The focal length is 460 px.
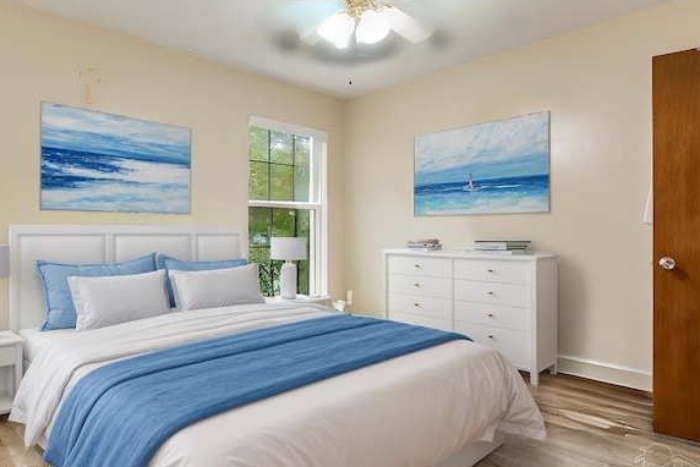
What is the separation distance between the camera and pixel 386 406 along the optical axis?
1.67 meters

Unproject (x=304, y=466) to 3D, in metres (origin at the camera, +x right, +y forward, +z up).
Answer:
(-0.14, 1.36, -0.70)

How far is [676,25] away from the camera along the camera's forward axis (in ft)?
10.2

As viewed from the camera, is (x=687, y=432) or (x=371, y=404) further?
(x=687, y=432)

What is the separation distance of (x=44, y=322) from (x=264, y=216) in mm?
2145

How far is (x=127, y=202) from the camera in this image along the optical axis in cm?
342

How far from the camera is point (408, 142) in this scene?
4632mm

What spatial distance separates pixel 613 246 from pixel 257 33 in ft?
10.0

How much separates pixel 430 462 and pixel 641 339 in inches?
89.6

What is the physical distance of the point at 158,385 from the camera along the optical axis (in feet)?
5.36

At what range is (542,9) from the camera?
315cm

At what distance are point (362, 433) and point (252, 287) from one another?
6.60ft

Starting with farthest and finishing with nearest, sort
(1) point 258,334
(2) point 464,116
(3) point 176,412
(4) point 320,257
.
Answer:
(4) point 320,257, (2) point 464,116, (1) point 258,334, (3) point 176,412

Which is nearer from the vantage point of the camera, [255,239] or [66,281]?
[66,281]

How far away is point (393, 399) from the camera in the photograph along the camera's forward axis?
1718 millimetres

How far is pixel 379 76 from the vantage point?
14.5 ft

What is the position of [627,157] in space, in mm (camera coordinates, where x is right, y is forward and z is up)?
(1964, 3314, 542)

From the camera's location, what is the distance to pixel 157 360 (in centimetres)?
191

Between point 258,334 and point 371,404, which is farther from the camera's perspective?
point 258,334

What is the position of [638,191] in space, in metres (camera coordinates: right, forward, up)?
(2.01, 3.27, 0.29)

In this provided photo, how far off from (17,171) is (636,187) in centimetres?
419

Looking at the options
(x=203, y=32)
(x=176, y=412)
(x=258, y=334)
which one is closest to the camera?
(x=176, y=412)

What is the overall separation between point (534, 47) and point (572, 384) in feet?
8.66
